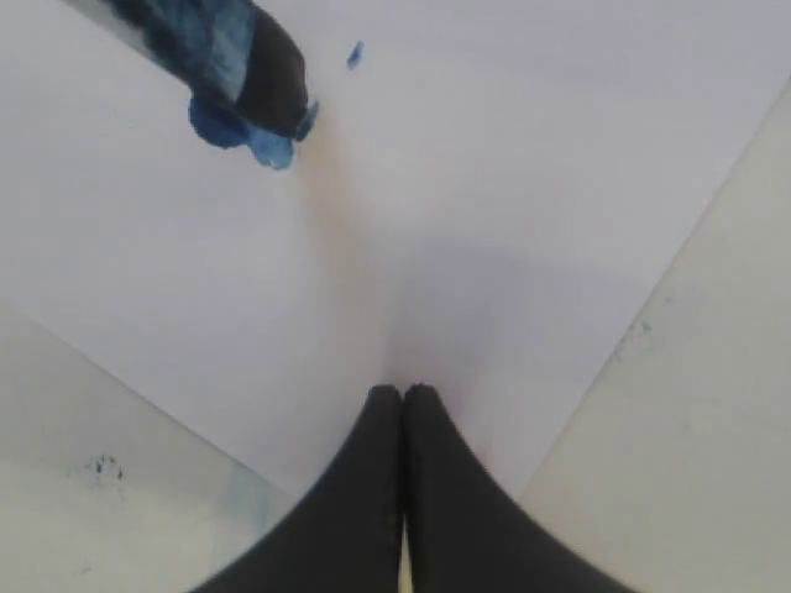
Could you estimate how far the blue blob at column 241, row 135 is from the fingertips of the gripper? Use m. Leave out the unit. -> 0.071
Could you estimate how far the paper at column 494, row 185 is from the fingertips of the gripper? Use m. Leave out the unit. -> 0.057
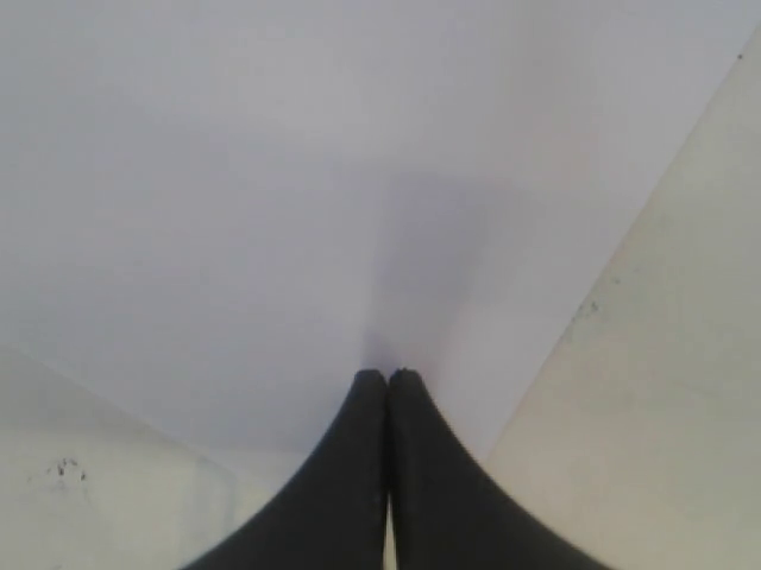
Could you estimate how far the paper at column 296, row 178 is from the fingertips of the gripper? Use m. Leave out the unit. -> 0.053
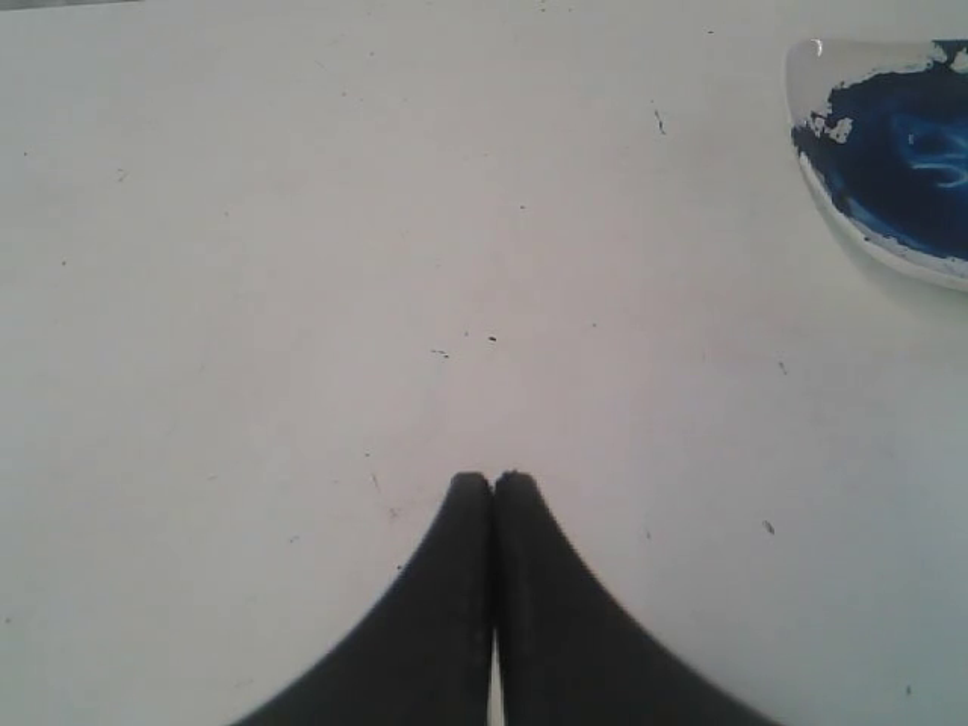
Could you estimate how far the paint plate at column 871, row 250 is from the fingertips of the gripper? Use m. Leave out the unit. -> 0.275
